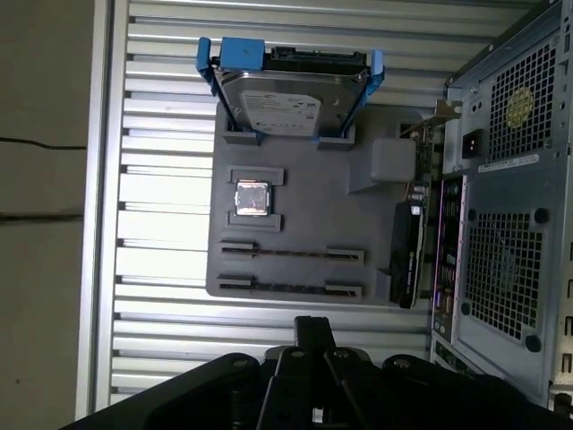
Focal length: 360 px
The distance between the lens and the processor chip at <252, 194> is 357 mm.
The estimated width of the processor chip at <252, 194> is 35 mm.
